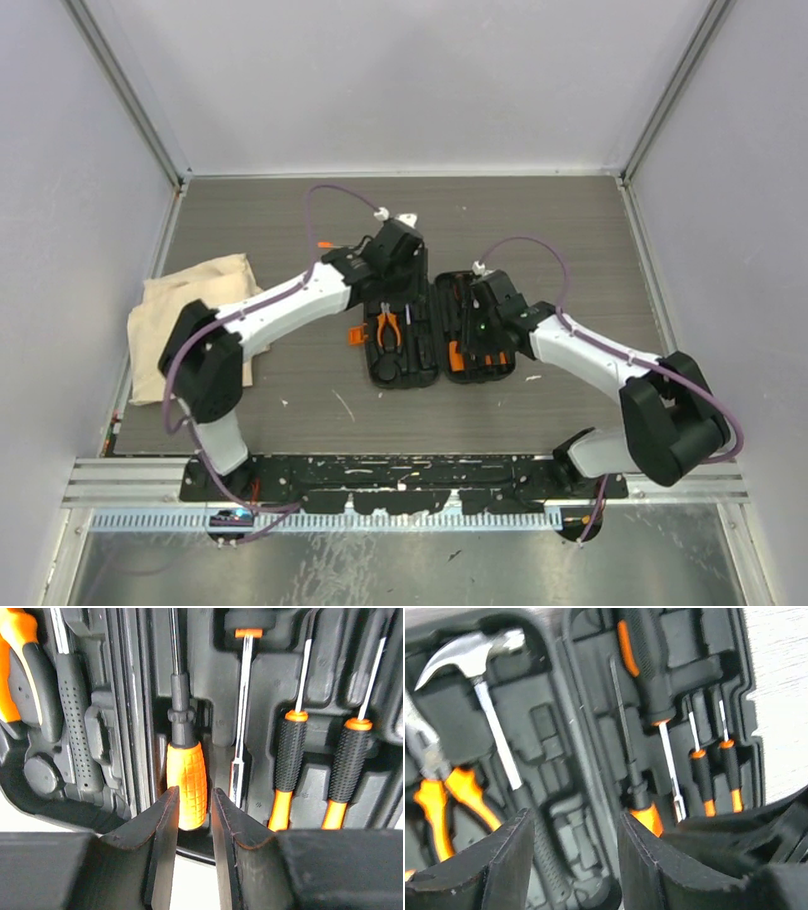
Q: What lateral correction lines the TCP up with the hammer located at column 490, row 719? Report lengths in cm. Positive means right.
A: -5.6
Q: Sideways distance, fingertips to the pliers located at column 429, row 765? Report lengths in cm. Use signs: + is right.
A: -9.5
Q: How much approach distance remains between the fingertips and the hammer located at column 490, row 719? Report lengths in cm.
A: 8.6
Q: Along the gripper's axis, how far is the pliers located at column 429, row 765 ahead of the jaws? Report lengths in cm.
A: 5.8
